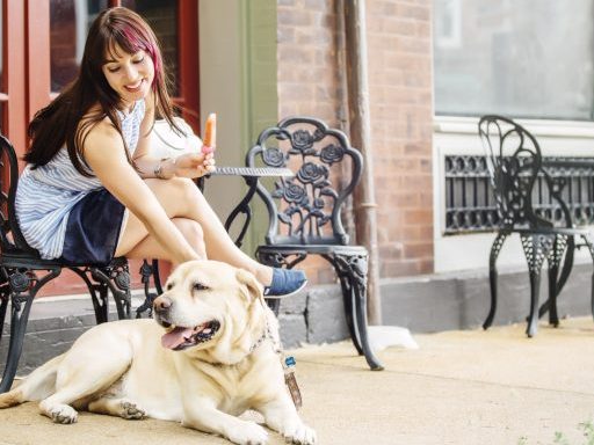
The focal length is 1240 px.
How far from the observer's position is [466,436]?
4109 mm

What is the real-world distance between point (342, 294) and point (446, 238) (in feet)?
5.13

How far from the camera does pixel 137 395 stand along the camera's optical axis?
4228 mm

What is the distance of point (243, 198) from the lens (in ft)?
20.0

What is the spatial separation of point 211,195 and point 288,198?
1.97ft

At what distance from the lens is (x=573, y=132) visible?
28.3ft

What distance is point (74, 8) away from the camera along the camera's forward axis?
613 centimetres

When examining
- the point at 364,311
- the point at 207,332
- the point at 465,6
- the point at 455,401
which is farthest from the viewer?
the point at 465,6

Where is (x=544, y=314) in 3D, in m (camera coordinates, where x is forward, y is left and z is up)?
(8.03, -1.60, -0.60)

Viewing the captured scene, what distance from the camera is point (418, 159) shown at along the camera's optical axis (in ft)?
24.0

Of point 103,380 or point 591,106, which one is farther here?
point 591,106

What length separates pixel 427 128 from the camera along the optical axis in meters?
7.37

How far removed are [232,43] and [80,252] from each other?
2.23 meters

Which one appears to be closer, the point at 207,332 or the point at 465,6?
the point at 207,332

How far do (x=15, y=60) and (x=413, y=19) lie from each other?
251 centimetres

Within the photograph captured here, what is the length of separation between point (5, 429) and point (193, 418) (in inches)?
24.3

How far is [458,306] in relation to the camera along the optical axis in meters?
7.41

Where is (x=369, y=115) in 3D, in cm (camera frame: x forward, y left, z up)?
(686, -40, 59)

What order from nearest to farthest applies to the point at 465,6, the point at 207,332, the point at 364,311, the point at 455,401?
1. the point at 207,332
2. the point at 455,401
3. the point at 364,311
4. the point at 465,6

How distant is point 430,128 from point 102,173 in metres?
3.38

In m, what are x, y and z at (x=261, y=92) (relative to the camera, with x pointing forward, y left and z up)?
(6.48, 0.19, 0.68)

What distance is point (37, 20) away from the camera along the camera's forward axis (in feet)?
19.4

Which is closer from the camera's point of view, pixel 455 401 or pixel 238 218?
pixel 455 401
